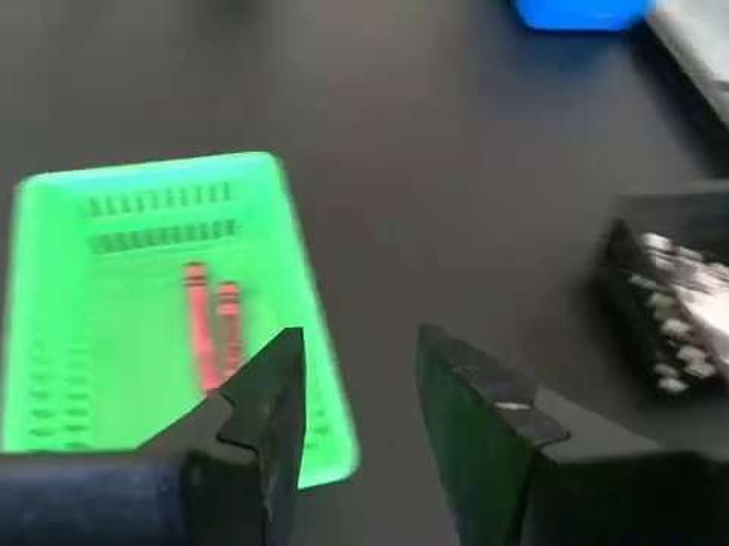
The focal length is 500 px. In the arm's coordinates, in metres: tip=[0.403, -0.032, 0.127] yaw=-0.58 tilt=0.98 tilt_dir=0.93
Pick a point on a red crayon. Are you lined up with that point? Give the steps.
Red crayon: pixel (196, 272)
Where the gripper would land, going straight down: (328, 450)
Error right in the picture ≈ -0.062 m
Error up in the picture ≈ 0.100 m
Picture right, in the arm's axes = (cos(yaw), sin(yaw)) = (cos(-0.58), sin(-0.58)) = (0.836, -0.548)
Picture up, in the arm's axes = (-sin(yaw), cos(yaw)) = (0.548, 0.836)
Move = error right × picture right + error up × picture up = -0.062 × (0.836, -0.548) + 0.100 × (0.548, 0.836) = (0.003, 0.118) m
Goal = tip + move = (0.403, -0.032) + (0.003, 0.118) = (0.406, 0.086) m
Length of the move = √(0.003² + 0.118²) = 0.118 m
Lined up (within 0.02 m)? 0.118 ≥ 0.02, so no
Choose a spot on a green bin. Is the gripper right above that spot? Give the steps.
Green bin: pixel (114, 222)
Where the gripper would land, going straight down: (328, 450)
Error right in the picture ≈ -0.100 m
Error up in the picture ≈ 0.111 m
Picture right, in the arm's axes = (cos(yaw), sin(yaw)) = (cos(-0.58), sin(-0.58)) = (0.836, -0.548)
Picture up, in the arm's axes = (-sin(yaw), cos(yaw)) = (0.548, 0.836)
Move = error right × picture right + error up × picture up = -0.100 × (0.836, -0.548) + 0.111 × (0.548, 0.836) = (-0.023, 0.148) m
Goal = tip + move = (0.403, -0.032) + (-0.023, 0.148) = (0.380, 0.116) m
Length of the move = √((-0.023)² + 0.148²) = 0.150 m
Lined up (within 0.02 m)? 0.150 ≥ 0.02, so no
